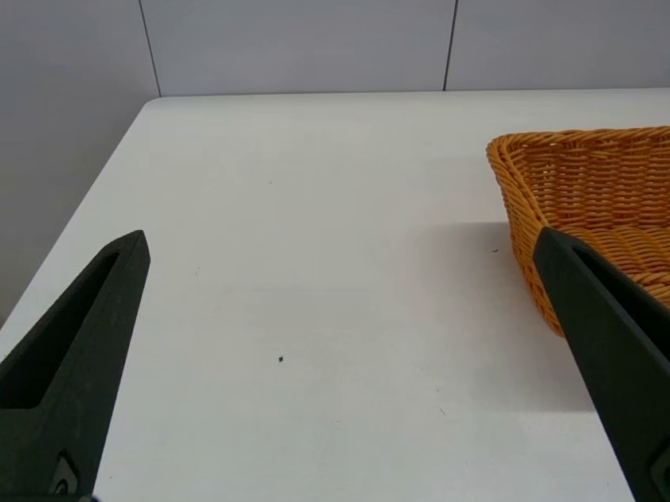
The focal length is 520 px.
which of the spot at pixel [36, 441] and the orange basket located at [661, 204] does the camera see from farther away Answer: orange basket located at [661, 204]
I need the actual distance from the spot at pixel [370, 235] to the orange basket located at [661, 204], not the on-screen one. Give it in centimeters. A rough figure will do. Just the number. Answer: 25
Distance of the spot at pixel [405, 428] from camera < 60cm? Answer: yes
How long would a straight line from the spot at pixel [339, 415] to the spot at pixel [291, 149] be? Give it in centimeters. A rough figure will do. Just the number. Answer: 34
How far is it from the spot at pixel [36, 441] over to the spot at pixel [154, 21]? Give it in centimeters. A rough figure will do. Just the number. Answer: 67
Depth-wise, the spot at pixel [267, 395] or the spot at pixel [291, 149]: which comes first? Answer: spot at pixel [267, 395]
